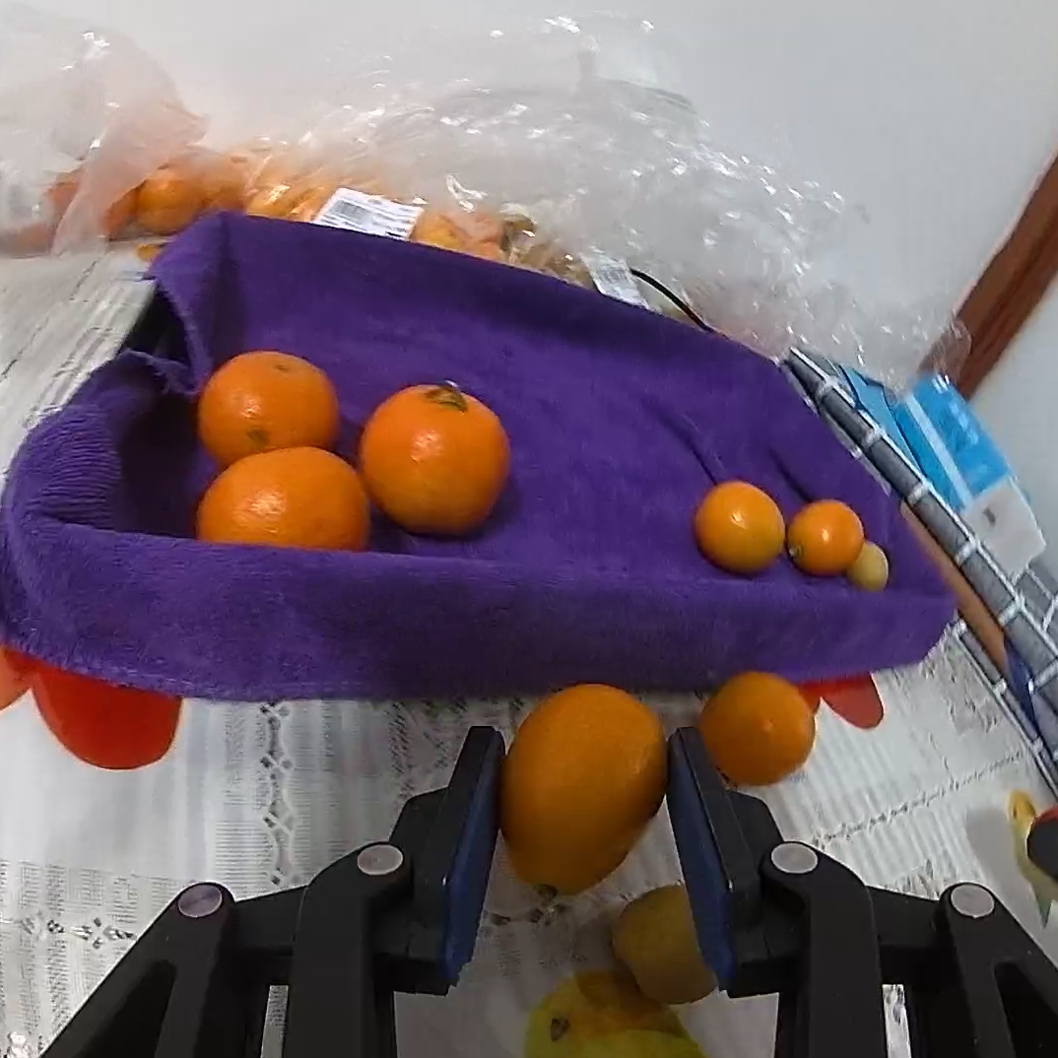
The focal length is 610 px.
Operator: How wide does the hand have to open to take the large orange located at (585, 761)? Tell me briefly.
Robot: 29 mm wide.
Operator: Can you measure the purple terry-cloth-lined tray located at (624, 411) to the large orange located at (585, 761)? Tell me briefly.
Robot: Somewhere around 213 mm.
